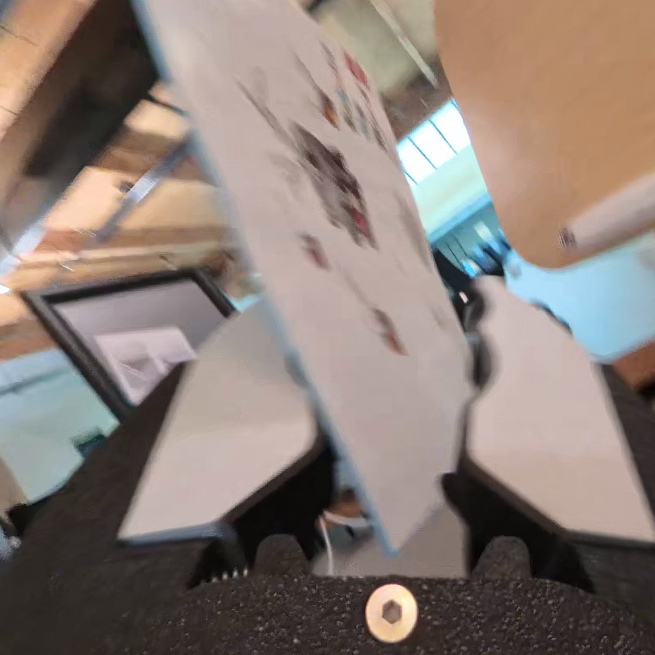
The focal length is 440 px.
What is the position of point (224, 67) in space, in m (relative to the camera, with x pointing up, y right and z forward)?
(0.059, -0.022, 0.102)

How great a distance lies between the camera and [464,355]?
0.517ft

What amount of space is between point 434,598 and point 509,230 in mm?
290

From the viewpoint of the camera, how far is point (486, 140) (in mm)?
293

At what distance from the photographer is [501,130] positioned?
275mm

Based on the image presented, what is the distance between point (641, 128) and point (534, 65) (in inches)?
3.27

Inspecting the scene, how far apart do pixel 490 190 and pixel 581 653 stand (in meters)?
0.31

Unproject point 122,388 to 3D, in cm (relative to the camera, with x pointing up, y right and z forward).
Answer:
(-6.2, -20.9, 50.9)

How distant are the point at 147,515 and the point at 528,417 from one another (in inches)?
2.46

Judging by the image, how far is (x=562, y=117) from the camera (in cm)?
22.5

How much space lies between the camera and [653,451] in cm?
6.6

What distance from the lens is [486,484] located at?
0.07 meters

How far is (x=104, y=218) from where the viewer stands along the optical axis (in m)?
4.97

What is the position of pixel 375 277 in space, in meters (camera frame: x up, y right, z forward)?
(0.014, 0.015, 0.124)

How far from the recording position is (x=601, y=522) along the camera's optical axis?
0.06 meters

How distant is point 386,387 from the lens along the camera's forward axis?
0.10 m
